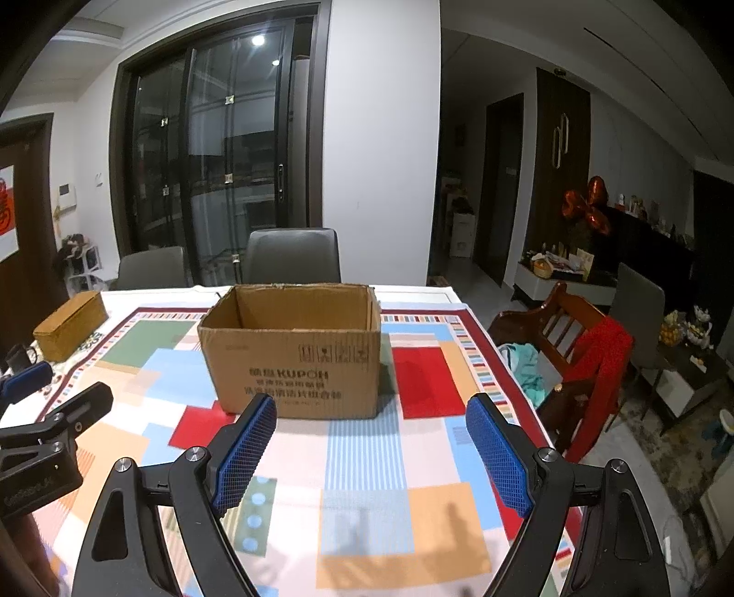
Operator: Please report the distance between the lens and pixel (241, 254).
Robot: It's roughly 162.4 cm from the lens.
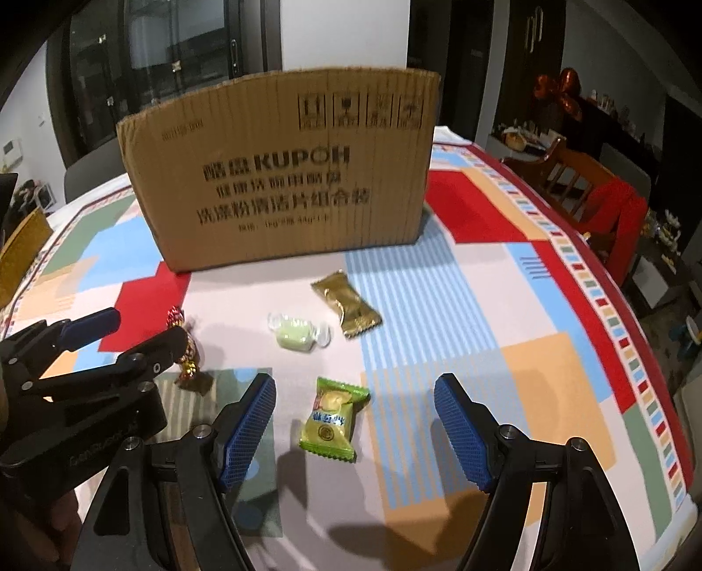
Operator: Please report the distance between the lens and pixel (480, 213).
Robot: It's roughly 28.7 cm from the lens.
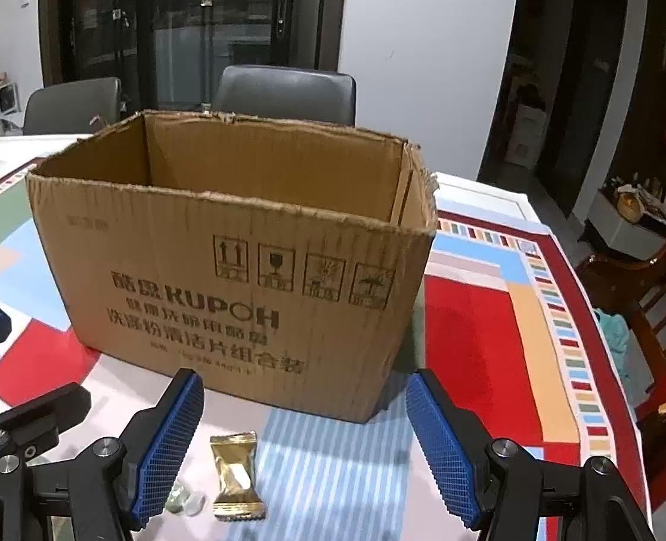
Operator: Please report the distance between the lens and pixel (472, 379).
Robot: It's roughly 27.5 cm from the lens.
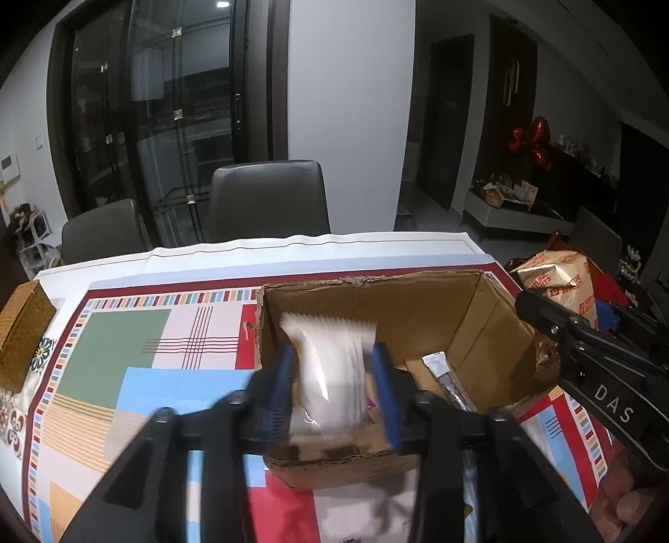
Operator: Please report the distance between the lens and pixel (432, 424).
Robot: It's roughly 6.4 cm from the lens.
